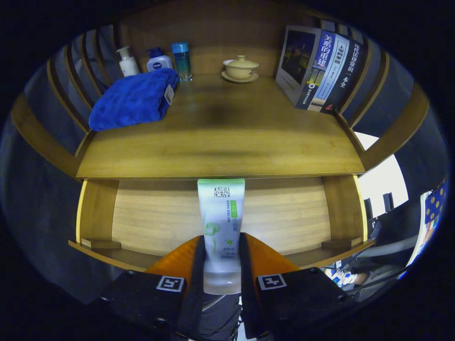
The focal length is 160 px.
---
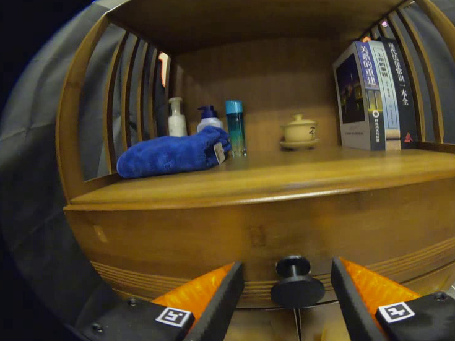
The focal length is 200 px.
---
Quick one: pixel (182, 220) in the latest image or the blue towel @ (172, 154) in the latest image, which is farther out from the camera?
The blue towel @ (172, 154) in the latest image
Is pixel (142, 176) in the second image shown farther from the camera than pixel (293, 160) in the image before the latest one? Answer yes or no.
Yes
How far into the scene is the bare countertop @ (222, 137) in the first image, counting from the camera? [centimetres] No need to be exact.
25 cm
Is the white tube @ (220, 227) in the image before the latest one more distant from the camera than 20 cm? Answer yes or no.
No
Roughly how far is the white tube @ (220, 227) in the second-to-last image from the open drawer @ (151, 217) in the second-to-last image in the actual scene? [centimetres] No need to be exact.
25 cm
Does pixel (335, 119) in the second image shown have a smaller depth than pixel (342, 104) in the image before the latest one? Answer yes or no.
No
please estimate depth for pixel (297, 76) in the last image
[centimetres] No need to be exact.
48 cm
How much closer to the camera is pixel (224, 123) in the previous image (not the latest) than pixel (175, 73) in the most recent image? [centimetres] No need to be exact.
29 cm
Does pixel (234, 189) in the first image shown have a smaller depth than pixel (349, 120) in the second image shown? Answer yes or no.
Yes
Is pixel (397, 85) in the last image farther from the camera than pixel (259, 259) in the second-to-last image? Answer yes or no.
Yes
